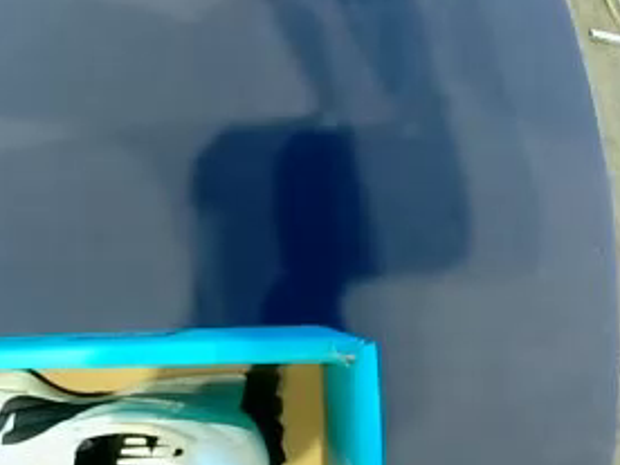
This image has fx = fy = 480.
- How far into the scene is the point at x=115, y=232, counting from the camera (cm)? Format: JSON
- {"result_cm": 30.3}
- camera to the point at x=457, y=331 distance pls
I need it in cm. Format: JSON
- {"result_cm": 30.5}
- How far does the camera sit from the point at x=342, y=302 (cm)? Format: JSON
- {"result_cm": 30.3}
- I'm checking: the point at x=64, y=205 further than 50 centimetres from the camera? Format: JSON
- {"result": false}
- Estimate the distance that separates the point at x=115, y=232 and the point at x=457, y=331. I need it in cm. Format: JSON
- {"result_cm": 23.9}
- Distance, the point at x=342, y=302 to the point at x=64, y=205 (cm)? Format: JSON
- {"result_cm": 20.5}
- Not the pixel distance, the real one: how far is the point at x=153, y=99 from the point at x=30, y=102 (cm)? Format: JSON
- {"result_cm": 10.5}
